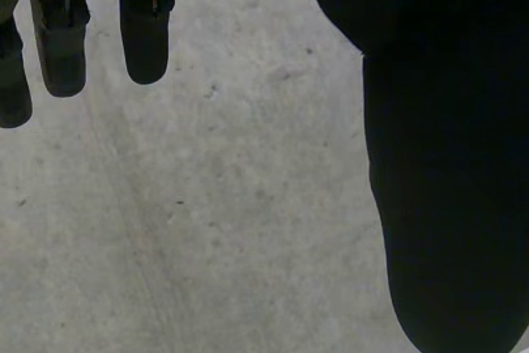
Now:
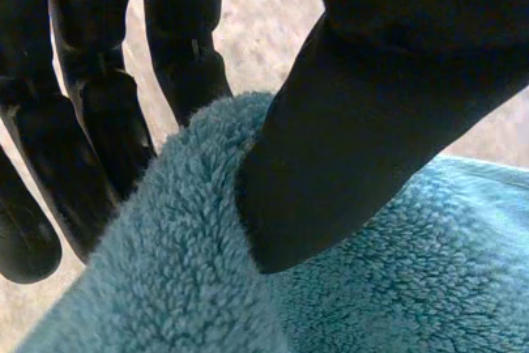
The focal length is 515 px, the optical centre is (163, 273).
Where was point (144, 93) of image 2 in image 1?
[124, 196]
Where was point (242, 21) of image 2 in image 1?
[226, 136]
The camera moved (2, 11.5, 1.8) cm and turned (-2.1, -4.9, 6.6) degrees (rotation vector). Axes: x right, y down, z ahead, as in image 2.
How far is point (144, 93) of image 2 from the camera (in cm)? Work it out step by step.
In image 1: (124, 196)
Lens distortion: small
Corrected for the turn = (124, 196) rotated by (2.1, 4.9, -6.6) degrees = (158, 179)
Parallax in y = 179 - 93 = 86 px
Pixels from centre = 179 - 273 = -94 px
Depth = (focal length * move down - pixels from centre * move ahead) / parallax = (515 * 11.5 - (-94) * 1.8) / 86 = (5922.5 - (-169.2)) / 86 = 6091.7 / 86 = 70.8 cm
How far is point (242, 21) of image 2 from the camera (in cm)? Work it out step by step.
In image 1: (226, 136)
Lens distortion: small
Corrected for the turn = (226, 136) rotated by (2.1, 4.9, -6.6) degrees = (254, 105)
Parallax in y = 105 - 21 = 84 px
Pixels from centre = 105 - 273 = -168 px
Depth = (focal length * move down - pixels from centre * move ahead) / parallax = (515 * 11.5 - (-168) * 1.8) / 84 = (5922.5 - (-302.4)) / 84 = 6224.9 / 84 = 74.1 cm
